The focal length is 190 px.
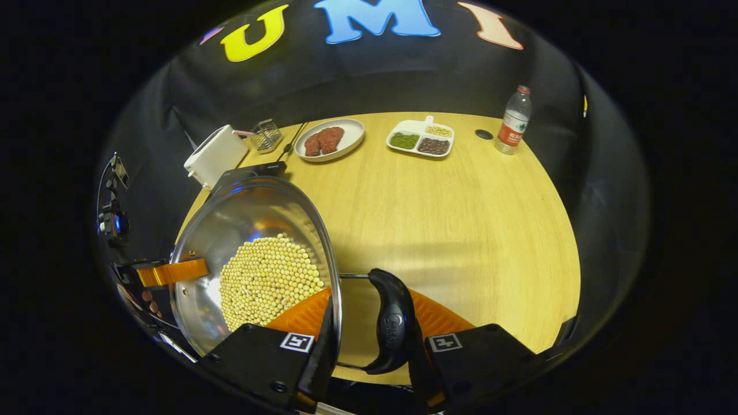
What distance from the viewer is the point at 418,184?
0.286m

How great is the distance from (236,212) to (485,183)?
15.11 inches

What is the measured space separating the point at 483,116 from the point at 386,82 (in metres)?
0.273

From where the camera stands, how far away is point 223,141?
14.99 inches

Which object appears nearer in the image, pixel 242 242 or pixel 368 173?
pixel 242 242

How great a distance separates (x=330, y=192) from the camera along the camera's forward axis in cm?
31.2

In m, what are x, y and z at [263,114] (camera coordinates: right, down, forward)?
(-0.334, -0.344, 0.430)

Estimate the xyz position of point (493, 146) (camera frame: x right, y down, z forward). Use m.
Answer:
(0.263, -0.158, 0.306)

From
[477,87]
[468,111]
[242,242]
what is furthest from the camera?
[468,111]

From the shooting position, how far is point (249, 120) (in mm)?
445

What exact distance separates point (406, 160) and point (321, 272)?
256 millimetres

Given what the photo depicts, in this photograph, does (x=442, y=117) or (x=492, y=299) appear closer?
(x=492, y=299)

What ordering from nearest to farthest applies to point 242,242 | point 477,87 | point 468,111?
point 242,242 → point 477,87 → point 468,111

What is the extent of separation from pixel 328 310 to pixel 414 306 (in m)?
0.057

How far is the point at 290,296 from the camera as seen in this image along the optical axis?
0.547 feet

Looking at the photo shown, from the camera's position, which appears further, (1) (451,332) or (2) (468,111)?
(2) (468,111)

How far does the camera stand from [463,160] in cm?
29.8

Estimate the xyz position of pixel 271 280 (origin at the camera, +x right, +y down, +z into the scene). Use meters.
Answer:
(-0.116, 0.091, 0.182)

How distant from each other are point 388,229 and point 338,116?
0.394m

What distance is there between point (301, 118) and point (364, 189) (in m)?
0.369

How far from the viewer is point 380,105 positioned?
15.48 inches

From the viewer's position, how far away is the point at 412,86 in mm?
329

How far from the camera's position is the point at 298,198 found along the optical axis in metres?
0.157
